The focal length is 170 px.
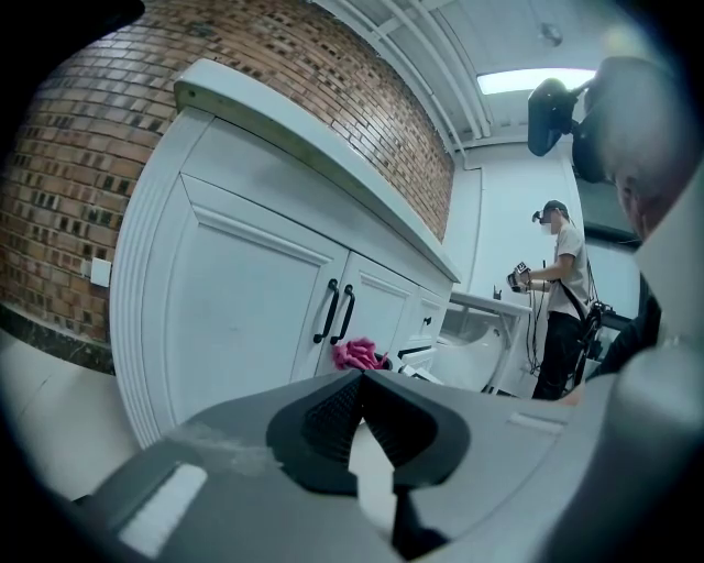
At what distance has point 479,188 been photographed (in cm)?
147.9

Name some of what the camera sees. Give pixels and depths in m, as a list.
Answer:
- cloth (359, 354): 0.320 m

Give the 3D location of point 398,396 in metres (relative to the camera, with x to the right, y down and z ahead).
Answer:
(0.021, 0.056, 0.071)

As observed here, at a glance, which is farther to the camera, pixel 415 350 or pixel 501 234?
pixel 501 234

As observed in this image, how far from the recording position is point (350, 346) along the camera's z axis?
33.2cm

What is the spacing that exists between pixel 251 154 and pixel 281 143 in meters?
0.043

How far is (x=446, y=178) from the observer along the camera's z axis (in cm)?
154.8

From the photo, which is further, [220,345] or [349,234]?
[349,234]

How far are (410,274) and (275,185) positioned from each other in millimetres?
390

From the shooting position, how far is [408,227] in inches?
13.72

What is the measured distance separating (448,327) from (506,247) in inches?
37.43

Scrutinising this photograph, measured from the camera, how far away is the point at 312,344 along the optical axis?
29.1 cm

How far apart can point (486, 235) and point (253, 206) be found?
1907 millimetres

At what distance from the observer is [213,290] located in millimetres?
177

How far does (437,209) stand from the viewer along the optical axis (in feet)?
4.839

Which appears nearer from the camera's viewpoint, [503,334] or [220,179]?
[220,179]

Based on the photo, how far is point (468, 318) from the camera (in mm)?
1316

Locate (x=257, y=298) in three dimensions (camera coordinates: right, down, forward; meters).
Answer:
(-0.141, 0.022, 0.219)
